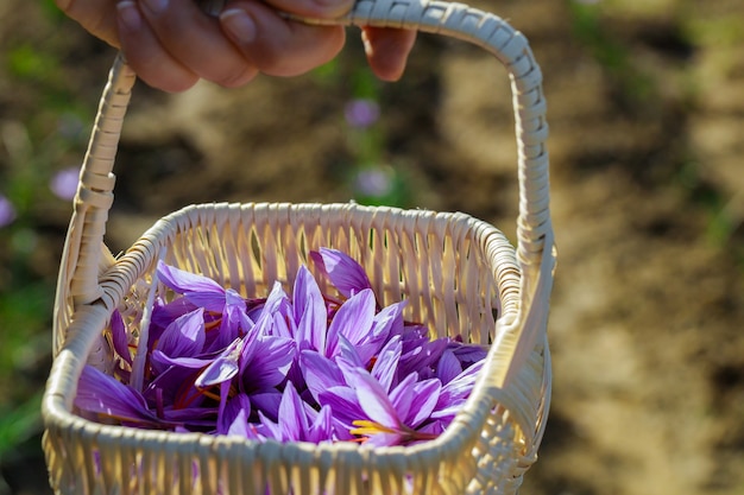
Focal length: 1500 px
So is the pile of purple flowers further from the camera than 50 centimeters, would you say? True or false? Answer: True.
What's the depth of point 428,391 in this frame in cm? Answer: ~60.5 centimeters.
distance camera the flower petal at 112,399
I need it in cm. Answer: ~59.0 centimeters.
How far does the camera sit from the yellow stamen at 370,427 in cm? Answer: ~58.9 centimeters.
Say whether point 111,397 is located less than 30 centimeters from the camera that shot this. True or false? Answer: False.
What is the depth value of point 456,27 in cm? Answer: ~56.6 centimeters.
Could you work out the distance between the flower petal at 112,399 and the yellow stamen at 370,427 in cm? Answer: ~10.2 centimeters.
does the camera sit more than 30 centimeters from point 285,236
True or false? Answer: True.
